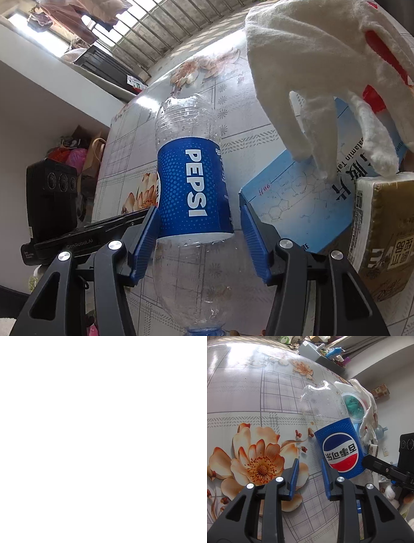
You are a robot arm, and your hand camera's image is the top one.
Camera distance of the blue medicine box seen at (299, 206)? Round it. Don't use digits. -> ten centimetres
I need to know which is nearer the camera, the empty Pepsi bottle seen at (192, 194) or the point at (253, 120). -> the empty Pepsi bottle seen at (192, 194)
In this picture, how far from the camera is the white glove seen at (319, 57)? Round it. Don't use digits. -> eight centimetres
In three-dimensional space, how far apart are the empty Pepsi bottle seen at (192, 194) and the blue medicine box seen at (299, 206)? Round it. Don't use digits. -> seven centimetres
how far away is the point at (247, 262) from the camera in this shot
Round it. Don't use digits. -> thirteen centimetres
